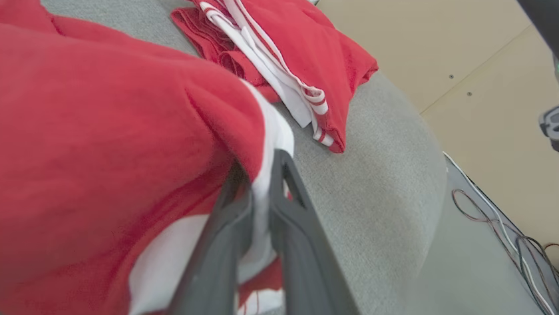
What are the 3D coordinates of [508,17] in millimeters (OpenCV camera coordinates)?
(534, -326, 760)

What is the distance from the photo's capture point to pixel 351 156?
0.328 metres

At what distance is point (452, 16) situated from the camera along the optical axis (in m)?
0.812

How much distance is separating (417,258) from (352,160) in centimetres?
10.1

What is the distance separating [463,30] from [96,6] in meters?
0.855

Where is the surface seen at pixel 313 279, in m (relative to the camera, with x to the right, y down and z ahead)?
(0.006, 0.023, 0.065)

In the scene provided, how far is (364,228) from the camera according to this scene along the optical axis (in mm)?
281

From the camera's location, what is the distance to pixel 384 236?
0.290 meters

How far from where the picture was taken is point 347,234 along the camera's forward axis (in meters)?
0.266

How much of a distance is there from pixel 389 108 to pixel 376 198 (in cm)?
14.9

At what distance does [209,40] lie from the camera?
0.904 ft

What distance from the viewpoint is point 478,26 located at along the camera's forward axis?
79.3 cm

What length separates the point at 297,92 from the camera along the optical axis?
0.269 metres

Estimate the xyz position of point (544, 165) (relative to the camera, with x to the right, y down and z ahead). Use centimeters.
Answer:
(69.6, 2.1, 89.7)

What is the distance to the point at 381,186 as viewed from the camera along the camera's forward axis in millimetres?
326
